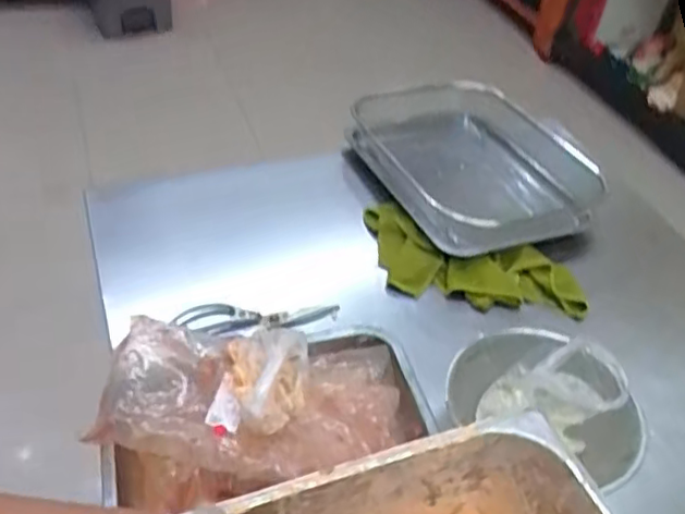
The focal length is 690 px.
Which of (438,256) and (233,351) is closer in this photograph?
(233,351)

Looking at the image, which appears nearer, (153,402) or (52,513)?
(52,513)

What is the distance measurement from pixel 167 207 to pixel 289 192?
0.591 feet

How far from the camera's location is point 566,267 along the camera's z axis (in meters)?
0.90

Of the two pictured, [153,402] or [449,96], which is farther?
[449,96]

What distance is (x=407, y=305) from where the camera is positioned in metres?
0.86

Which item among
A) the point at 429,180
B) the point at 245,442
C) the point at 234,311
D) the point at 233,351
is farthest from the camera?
the point at 429,180

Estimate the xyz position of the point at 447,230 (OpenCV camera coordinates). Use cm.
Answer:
(14.3, -3.7, 94.5)

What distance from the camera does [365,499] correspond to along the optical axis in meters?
0.56

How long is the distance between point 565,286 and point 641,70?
1938 mm

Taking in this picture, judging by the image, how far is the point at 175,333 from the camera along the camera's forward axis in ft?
2.28

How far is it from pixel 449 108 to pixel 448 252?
0.32m

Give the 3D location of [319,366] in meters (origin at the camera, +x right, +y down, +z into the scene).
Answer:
(-0.024, 0.116, 0.730)

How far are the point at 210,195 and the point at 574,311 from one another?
0.53m

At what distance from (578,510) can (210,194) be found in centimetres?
66.6

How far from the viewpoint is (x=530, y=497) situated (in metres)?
0.59

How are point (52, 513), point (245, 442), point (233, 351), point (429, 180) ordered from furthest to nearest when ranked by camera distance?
point (429, 180) > point (233, 351) > point (245, 442) > point (52, 513)

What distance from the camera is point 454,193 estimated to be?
40.84 inches

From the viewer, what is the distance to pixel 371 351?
0.74 metres

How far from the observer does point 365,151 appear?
3.591 feet

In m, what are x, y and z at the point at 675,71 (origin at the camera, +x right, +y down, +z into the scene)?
(1.181, -0.658, 2.446)

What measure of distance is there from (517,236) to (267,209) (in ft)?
1.22

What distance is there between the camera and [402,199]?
93.0 cm
